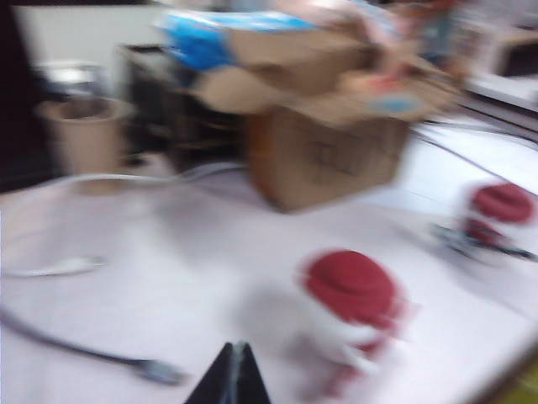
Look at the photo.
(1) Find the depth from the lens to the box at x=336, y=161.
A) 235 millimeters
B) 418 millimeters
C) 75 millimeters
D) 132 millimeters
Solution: B
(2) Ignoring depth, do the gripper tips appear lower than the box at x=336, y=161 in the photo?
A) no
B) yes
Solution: B
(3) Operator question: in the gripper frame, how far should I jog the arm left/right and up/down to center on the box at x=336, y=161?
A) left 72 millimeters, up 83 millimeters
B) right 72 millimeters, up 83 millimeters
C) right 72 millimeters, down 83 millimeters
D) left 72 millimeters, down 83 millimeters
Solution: C
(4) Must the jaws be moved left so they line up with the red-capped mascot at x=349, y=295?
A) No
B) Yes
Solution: A
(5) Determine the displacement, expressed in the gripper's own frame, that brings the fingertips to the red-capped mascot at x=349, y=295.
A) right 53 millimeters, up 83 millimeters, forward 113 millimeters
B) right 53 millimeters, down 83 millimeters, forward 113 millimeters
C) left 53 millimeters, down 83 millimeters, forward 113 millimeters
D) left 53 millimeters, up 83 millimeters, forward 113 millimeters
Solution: B
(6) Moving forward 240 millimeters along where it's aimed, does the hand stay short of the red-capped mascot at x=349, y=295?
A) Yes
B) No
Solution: B
